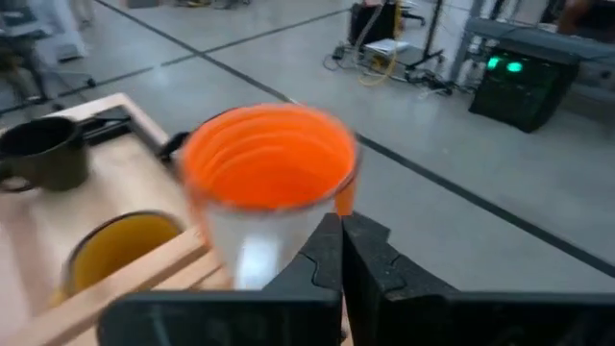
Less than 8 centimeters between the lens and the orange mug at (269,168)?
No.
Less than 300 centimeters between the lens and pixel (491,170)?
Yes.
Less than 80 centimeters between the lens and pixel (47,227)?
Yes.
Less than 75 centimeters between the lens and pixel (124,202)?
Yes.
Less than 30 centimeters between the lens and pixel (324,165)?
Yes.
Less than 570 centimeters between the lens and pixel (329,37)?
Yes.
